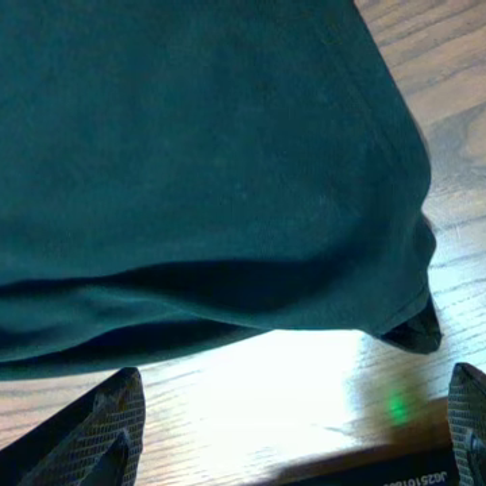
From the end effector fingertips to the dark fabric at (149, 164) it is 14 centimetres.
